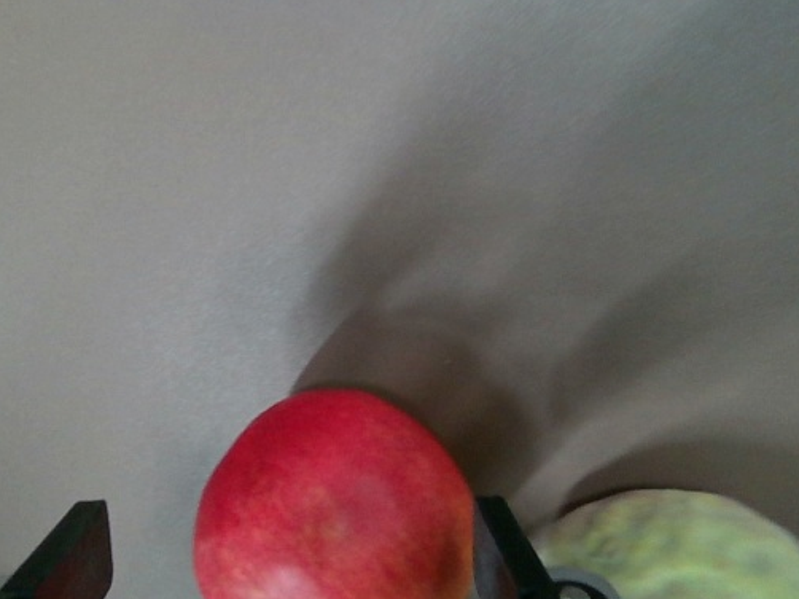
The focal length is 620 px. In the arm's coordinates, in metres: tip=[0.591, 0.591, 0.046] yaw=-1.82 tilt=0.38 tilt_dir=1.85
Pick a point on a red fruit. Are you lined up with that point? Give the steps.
Red fruit: pixel (333, 531)
Where the gripper would land: (292, 510)
Offset right in the image ≈ 0.016 m
Offset up in the image ≈ 0.009 m, after correcting for the viewing angle (in raw pixels, the point is below the landing spot)
Image right, in the arm's axes = (cos(yaw), sin(yaw)) = (cos(-1.82), sin(-1.82)) = (-0.247, -0.969)
Image up, in the arm's axes = (-sin(yaw), cos(yaw)) = (0.969, -0.247)
Move = offset right · image right + offset up · image up = 0.016 · (-0.247, -0.969) + 0.009 · (0.969, -0.247) = (0.005, -0.018) m
New position = tip + move = (0.591, 0.591) + (0.005, -0.018) = (0.596, 0.573) m
Distance to move = √(0.005² + (-0.018)²) = 0.019 m
Lined up (within 0.02 m)? 0.019 < 0.02, so yes
